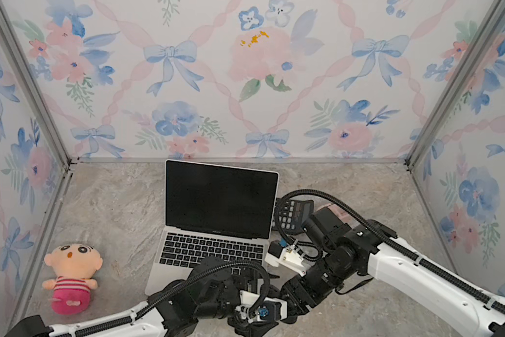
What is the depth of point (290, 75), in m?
1.02
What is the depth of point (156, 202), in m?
1.11
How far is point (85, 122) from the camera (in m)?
1.15
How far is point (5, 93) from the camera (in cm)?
93.0
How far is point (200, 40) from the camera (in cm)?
95.2
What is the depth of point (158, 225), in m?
1.06
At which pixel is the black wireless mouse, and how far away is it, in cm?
(254, 330), 69.6 cm
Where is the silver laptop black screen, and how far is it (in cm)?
(233, 227), 103.7 cm
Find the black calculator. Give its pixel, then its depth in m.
(293, 213), 1.061 m
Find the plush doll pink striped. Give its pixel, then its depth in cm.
(75, 267), 89.8 cm
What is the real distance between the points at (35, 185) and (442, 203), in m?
1.24
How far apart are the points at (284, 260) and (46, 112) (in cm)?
83.2
